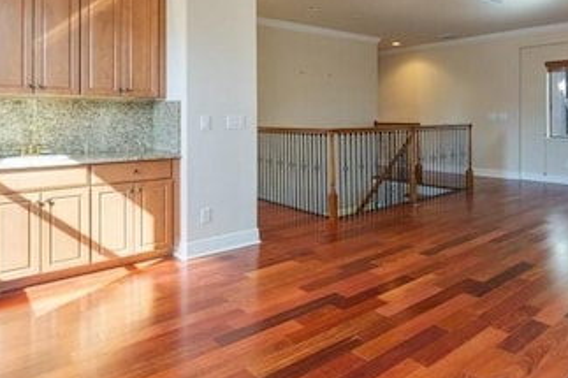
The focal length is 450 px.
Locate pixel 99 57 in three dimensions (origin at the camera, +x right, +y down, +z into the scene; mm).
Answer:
(-1491, -1116, 3890)

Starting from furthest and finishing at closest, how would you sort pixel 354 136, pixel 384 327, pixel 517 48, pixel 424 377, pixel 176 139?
pixel 517 48, pixel 354 136, pixel 176 139, pixel 384 327, pixel 424 377

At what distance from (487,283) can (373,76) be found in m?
6.11

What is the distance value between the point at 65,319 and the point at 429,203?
14.8 feet

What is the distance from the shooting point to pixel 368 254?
4011 millimetres

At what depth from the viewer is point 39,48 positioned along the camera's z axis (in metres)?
3.66

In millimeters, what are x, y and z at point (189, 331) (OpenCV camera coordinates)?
(-502, 774, 2802)

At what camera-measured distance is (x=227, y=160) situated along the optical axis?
165 inches

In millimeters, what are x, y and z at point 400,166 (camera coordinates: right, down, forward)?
(1762, -360, 6613)

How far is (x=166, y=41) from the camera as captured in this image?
13.5 ft

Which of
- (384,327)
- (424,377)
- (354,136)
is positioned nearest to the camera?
(424,377)

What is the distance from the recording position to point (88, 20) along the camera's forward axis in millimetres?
3817

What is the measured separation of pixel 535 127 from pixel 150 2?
6.47 m

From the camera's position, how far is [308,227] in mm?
5053

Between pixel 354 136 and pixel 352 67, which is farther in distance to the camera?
pixel 352 67

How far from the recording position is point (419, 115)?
30.7 feet

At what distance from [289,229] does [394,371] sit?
9.30 feet

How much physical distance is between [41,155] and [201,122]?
126 cm

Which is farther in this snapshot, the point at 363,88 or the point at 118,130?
the point at 363,88

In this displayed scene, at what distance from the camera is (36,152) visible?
4.09m

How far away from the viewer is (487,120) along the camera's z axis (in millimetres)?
8040

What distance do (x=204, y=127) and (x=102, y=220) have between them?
1059mm

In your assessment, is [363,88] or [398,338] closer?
[398,338]
